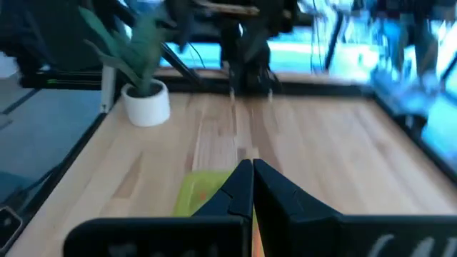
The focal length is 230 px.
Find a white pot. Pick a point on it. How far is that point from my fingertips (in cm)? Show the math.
Where the fingertips would meet: at (256, 168), depth ≈ 10.9 cm
White pot: at (148, 109), depth ≈ 50.7 cm
Ahead = object depth - fingertip depth = 50.7 - 10.9 = 39.8 cm
Right of the fingertips ≈ -19.9 cm
Down from the fingertips ≈ -6.1 cm
Total distance = √(ahead² + right² + down²) = √(39.8² + (-19.9)² + (-6.1)²) = 44.9 cm
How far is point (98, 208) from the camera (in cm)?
36.3
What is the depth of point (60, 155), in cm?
44.6
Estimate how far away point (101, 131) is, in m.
0.508
